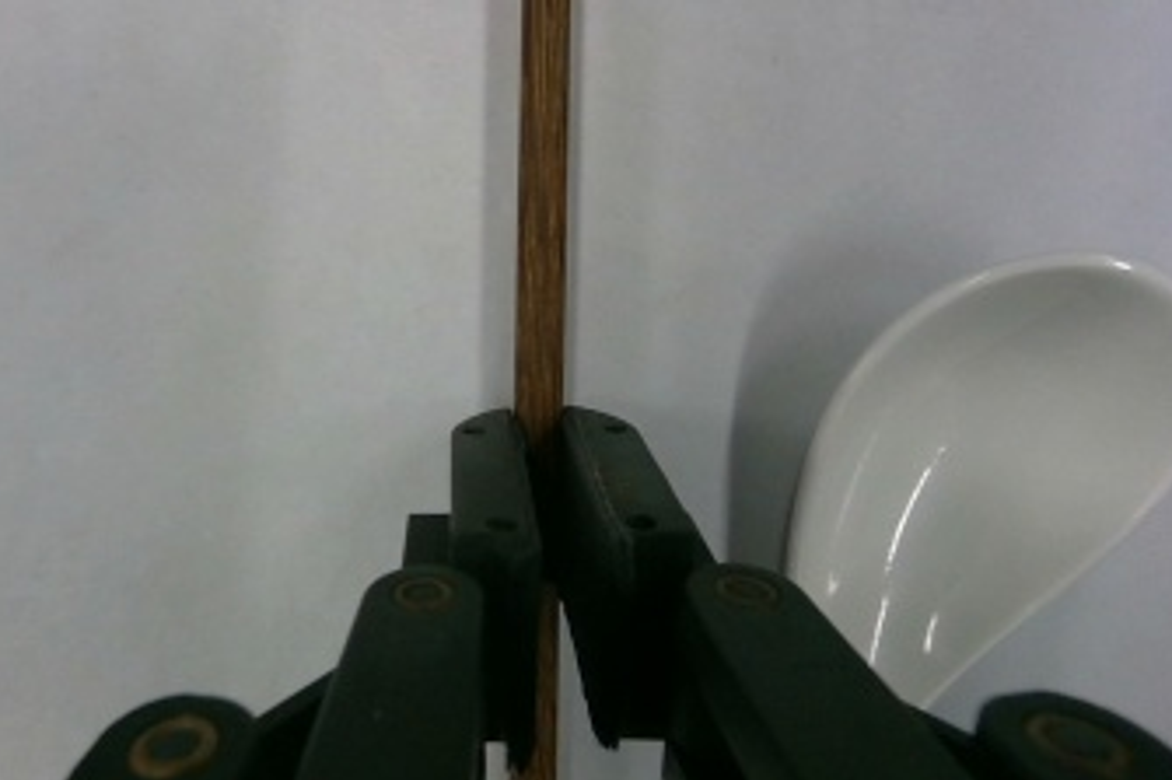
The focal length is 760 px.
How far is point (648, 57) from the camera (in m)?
0.11
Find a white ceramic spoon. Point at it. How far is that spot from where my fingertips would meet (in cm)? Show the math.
Where the fingertips would meet: pixel (539, 470), depth ~ 11.4 cm
White ceramic spoon: pixel (974, 456), depth ~ 11.2 cm
Forward = object depth - fingertip depth = 11.2 - 11.4 = -0.2 cm
Right of the fingertips ~ 6.5 cm
Down from the fingertips ~ -0.2 cm
Total distance = sqrt(forward**2 + right**2 + down**2) = sqrt((-0.2)**2 + 6.5**2 + (-0.2)**2) = 6.5 cm
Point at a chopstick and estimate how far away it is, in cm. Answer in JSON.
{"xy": [540, 264], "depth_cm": 10.8}
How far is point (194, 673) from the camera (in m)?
0.12
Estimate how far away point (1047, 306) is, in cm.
10.9
